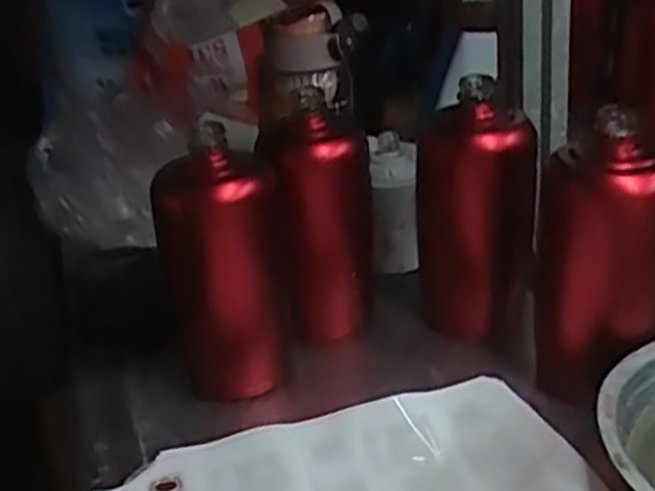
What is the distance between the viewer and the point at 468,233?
0.611m

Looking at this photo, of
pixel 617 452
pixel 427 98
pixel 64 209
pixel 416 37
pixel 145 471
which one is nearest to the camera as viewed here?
pixel 617 452

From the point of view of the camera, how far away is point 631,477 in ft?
1.333

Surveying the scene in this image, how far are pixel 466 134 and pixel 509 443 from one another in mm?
214

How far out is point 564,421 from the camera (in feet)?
1.748

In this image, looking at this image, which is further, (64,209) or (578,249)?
(64,209)

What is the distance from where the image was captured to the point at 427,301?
0.629m

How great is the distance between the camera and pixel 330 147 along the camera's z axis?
57.9cm

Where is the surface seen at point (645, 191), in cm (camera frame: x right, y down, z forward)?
(18.7, -3.2, 48.8)

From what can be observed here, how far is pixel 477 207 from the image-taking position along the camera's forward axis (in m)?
0.597

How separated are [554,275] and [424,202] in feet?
0.373

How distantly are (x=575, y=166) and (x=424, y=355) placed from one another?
0.185 m

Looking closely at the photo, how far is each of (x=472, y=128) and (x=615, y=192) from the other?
11.6 cm

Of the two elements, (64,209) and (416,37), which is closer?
(64,209)

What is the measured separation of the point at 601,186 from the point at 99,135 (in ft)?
1.569

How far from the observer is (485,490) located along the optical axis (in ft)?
1.538

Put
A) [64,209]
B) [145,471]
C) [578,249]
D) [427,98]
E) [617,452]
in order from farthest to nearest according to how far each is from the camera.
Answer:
1. [427,98]
2. [64,209]
3. [578,249]
4. [145,471]
5. [617,452]

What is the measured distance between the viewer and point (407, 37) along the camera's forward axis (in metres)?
1.091

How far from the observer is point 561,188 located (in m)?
0.549

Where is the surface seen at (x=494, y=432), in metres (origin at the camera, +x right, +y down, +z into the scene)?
(0.101, 0.113, 0.499)

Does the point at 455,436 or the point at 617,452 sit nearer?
the point at 617,452

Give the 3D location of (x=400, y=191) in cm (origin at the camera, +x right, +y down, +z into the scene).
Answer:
(6.1, -4.6, 69.1)

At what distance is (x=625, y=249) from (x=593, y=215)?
29mm
